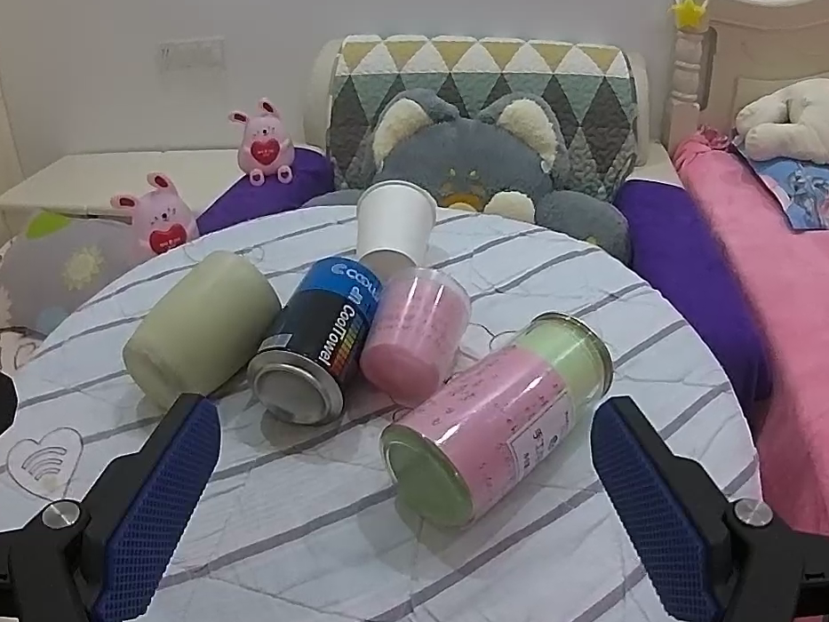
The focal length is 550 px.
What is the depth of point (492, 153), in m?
0.972
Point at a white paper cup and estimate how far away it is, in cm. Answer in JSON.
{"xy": [394, 209], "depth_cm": 45.8}
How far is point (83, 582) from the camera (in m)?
0.061
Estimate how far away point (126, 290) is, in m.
0.466
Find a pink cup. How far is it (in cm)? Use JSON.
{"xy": [424, 309], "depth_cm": 34.5}
